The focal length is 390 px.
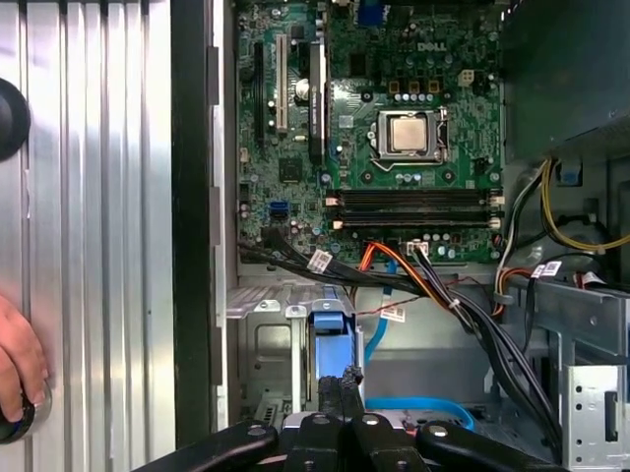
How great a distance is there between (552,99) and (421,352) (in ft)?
0.805

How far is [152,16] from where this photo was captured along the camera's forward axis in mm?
378

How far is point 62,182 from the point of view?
1.250 ft

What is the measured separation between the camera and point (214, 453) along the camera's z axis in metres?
0.099

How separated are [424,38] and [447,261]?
0.681ft

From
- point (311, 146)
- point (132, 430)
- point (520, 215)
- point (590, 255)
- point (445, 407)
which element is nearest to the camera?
point (445, 407)

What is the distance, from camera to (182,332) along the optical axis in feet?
0.671

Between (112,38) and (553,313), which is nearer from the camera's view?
(553,313)

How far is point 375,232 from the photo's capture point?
0.356 m

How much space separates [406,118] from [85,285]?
0.348 meters

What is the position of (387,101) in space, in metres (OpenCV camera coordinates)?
(0.068, -0.129, 0.359)

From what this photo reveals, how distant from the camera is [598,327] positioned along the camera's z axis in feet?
0.780

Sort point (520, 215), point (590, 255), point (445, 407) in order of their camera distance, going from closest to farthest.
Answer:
point (445, 407) < point (590, 255) < point (520, 215)

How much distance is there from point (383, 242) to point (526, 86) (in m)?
0.182

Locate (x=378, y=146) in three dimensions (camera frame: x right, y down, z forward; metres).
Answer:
(0.059, -0.087, 0.356)

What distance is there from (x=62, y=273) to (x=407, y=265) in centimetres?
33.0

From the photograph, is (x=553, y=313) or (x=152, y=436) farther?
(x=152, y=436)

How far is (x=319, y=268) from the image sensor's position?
295 mm

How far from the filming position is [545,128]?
30.4cm

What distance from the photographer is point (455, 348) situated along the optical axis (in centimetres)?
38.0

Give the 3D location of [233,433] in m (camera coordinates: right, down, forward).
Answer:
(-0.022, 0.053, 0.108)

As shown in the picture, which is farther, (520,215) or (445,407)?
(520,215)

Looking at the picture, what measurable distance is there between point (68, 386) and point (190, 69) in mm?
344
